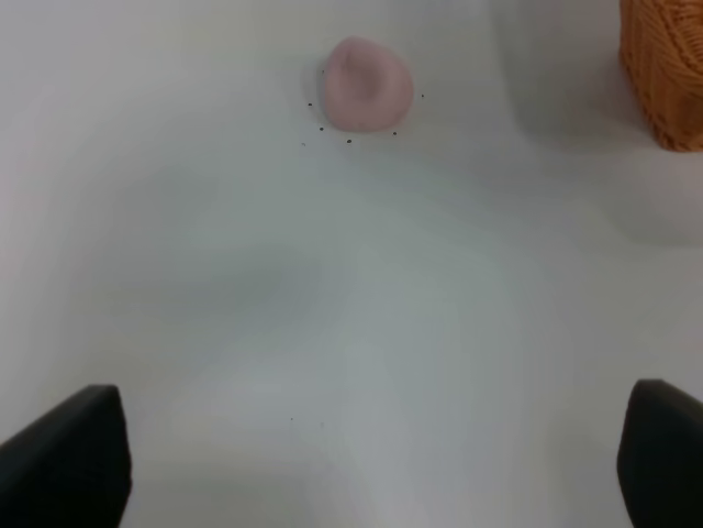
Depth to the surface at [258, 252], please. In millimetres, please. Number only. 437
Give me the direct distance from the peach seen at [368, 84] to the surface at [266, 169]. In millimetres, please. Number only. 97
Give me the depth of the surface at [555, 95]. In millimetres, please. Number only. 510
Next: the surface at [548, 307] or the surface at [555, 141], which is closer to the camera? surface at [548, 307]
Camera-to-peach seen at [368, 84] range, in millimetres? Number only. 483
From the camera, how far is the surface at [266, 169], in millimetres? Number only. 472
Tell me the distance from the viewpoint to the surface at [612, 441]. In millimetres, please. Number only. 371
